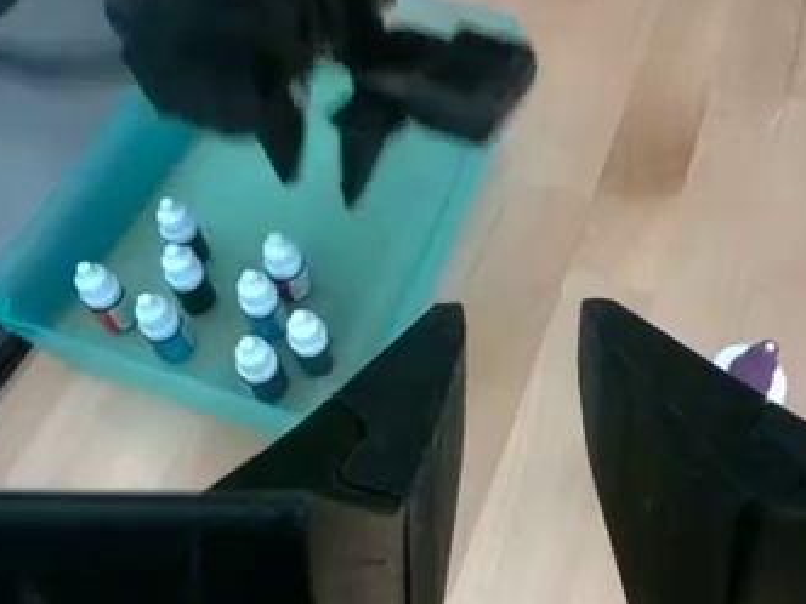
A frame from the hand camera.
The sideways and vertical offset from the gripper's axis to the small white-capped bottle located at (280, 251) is 9.7 centimetres to the left and 10.0 centimetres down.
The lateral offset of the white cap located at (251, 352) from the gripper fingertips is 10.2 centimetres to the left.
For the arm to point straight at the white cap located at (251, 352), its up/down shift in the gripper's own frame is 12.8 centimetres down.
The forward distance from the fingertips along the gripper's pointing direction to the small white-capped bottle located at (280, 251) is 25.6 centimetres.
